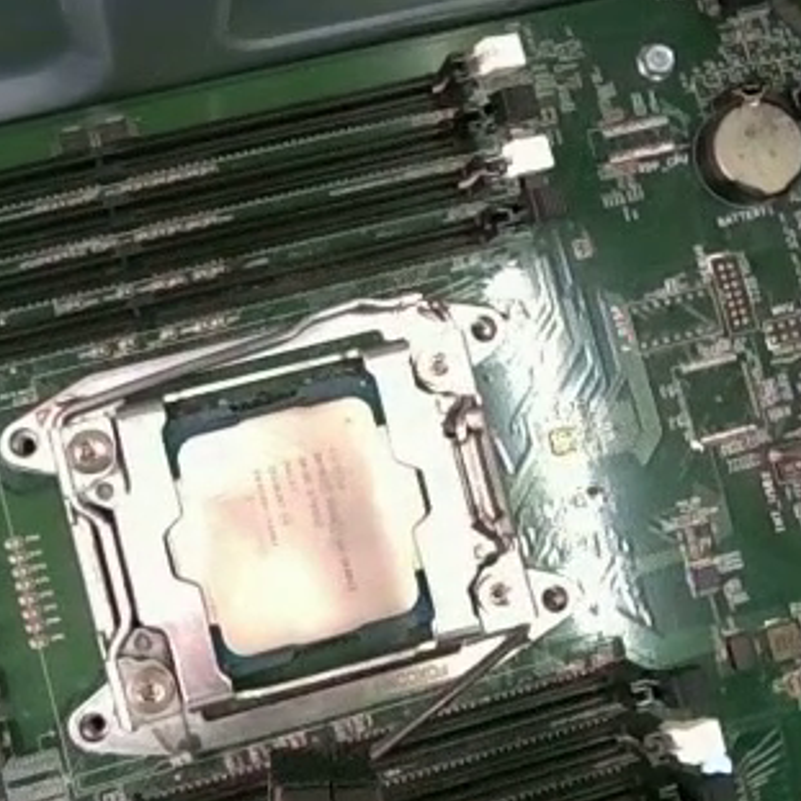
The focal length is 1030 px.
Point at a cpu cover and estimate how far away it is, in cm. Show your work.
Location: (119, 539)
Edge pixels: (86, 580), (499, 468)
Apparent size = √((499 − 86)² + (580 − 468)²) = 428 px
Actual size ≈ 8.3 cm
Depth = focal length × actual size / apparent size = 1030 × 8.3 / 428 = 20.0 cm
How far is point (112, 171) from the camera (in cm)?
20.1
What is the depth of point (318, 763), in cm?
14.6
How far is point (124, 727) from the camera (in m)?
0.193
